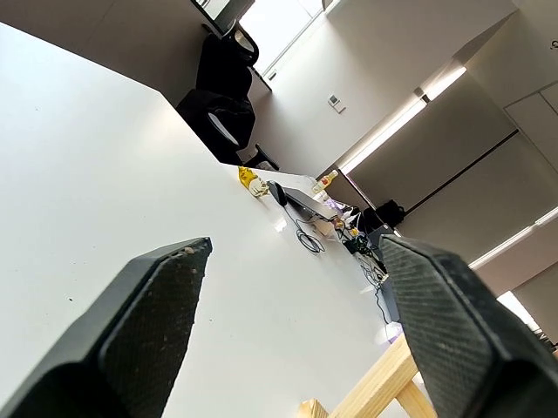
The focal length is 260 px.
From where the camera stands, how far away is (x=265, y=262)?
51.2 cm

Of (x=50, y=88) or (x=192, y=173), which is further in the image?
(x=192, y=173)

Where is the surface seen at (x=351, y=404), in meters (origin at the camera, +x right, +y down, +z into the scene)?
(0.064, 0.180, 0.267)

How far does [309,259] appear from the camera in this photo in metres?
0.742

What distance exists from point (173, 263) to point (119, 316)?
0.81 inches

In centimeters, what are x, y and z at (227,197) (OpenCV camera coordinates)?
(-13.4, -6.4, 57.3)

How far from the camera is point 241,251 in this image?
1.529 feet

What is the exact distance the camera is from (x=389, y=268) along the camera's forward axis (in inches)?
3.74

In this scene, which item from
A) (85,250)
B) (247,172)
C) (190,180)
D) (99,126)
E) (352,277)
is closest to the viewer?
(85,250)

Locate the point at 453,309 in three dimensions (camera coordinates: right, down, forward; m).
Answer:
(0.036, 0.018, 0.058)

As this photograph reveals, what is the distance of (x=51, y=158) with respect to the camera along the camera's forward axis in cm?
28.2

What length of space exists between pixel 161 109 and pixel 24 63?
278 mm

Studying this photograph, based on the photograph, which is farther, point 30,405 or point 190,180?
point 190,180

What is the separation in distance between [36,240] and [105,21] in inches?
49.61

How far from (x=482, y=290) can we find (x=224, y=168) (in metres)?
0.678

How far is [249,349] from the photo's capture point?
32.3 centimetres

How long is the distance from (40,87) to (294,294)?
0.493 metres

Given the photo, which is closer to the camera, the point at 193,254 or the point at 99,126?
the point at 193,254

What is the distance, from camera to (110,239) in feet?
0.892

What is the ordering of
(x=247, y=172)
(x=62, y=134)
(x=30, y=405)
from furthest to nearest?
(x=247, y=172), (x=62, y=134), (x=30, y=405)

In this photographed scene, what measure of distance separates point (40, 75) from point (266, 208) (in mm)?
495

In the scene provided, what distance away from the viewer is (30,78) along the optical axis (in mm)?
334

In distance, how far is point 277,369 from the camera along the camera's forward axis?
33.9 cm
